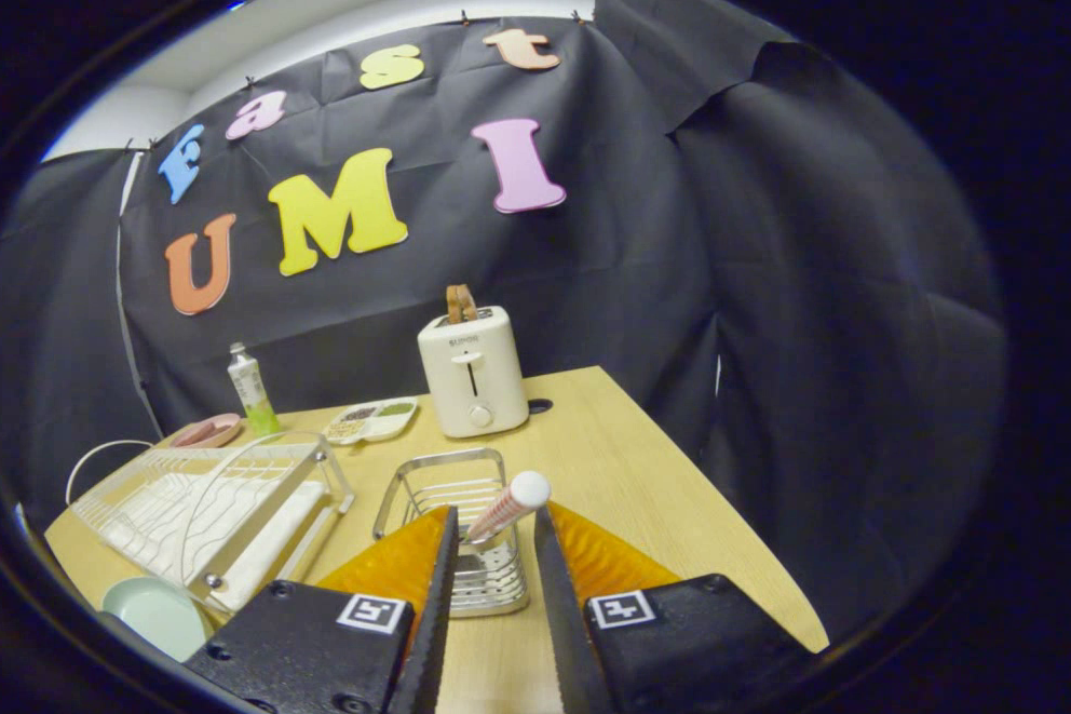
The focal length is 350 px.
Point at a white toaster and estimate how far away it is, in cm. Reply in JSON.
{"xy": [469, 353], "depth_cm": 41.9}
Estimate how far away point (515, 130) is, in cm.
62.3
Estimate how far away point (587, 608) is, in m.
0.06
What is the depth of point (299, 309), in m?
0.73
